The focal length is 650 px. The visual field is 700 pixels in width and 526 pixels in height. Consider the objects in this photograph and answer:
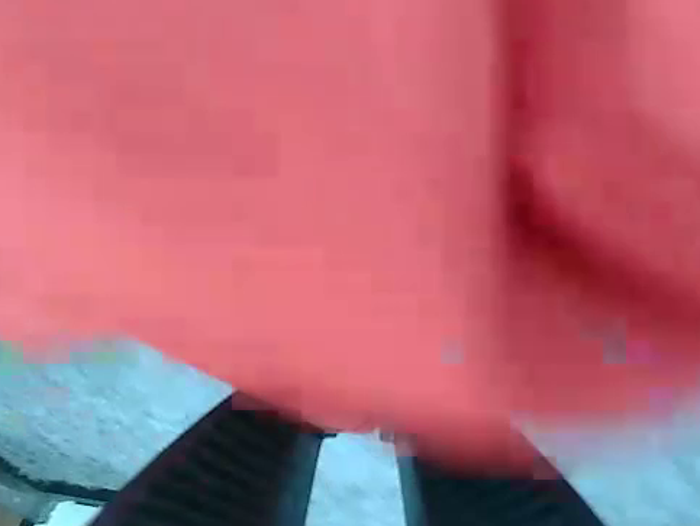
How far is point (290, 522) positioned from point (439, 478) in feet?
0.072

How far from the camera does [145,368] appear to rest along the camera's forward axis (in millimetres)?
173

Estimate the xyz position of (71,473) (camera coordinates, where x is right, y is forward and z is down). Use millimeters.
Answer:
(-95, 238, 72)

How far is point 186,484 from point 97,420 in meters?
0.124

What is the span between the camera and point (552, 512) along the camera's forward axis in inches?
3.35

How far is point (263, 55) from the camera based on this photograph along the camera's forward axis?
9.9 cm

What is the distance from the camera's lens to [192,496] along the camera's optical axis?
0.292 ft

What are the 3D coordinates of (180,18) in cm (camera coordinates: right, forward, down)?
(-2.4, 9.7, -3.6)

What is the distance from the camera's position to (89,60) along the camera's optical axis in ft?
0.348

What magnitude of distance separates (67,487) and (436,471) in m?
0.196

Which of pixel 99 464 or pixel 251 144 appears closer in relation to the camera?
pixel 251 144

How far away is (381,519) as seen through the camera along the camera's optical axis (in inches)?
8.22

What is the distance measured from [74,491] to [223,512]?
18.9cm

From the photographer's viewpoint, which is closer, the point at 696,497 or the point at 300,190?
the point at 300,190

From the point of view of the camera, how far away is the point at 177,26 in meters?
0.098

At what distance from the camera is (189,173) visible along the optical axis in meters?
0.119
